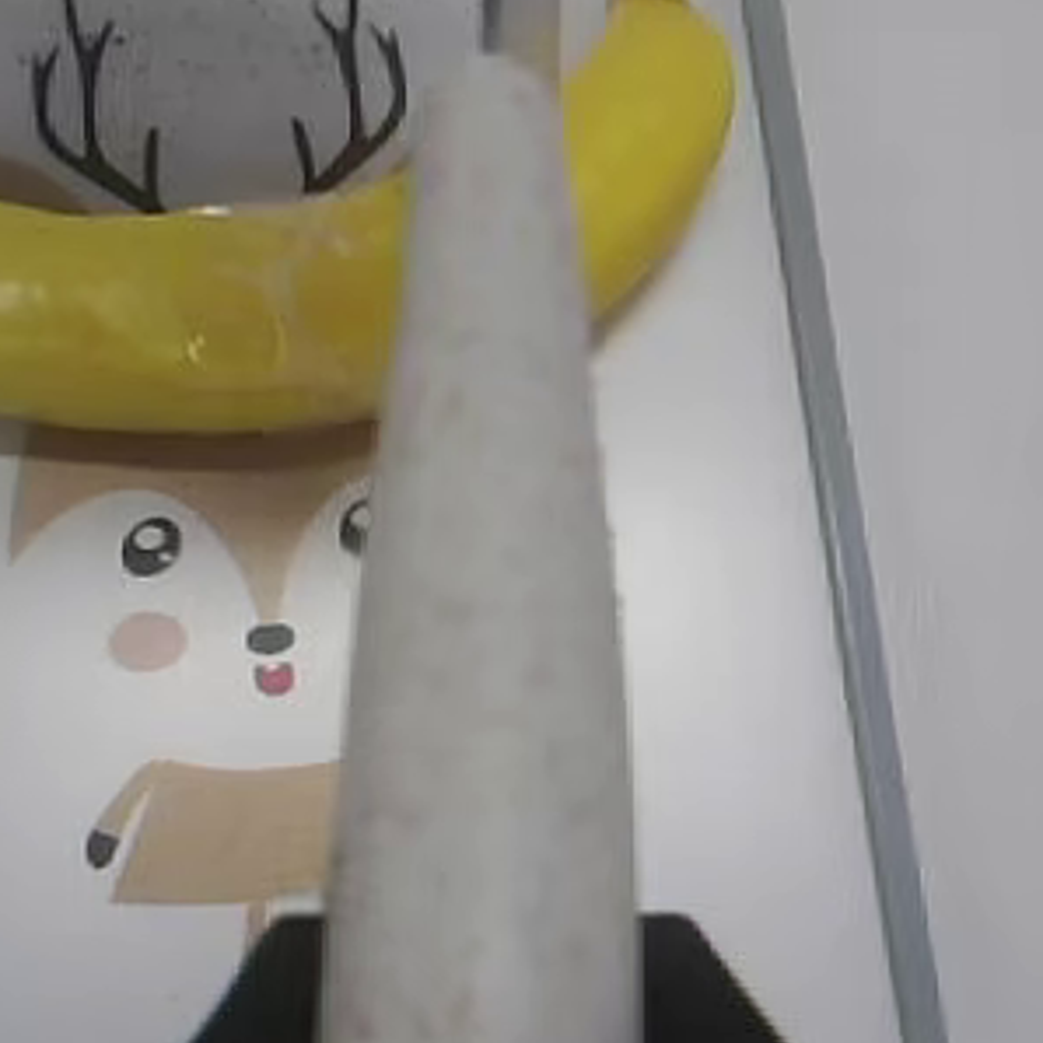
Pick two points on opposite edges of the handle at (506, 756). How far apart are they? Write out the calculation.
True size ≈ 1.7 cm
Endpoints: (344, 756), (628, 756)
Size in the image = 628 − 344 = 284 px
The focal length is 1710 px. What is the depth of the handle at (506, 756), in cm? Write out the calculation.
Depth = focal length × true size ÷ size in the image = 1710 × 1.7 ÷ 284 = 10.2 cm
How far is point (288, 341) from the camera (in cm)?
28.5
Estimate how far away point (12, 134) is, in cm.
31.9
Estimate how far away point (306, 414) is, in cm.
29.5
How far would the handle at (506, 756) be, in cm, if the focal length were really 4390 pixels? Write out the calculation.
Depth = focal length × true size ÷ size in the image = 4390 × 1.7 ÷ 284 = 26.3 cm
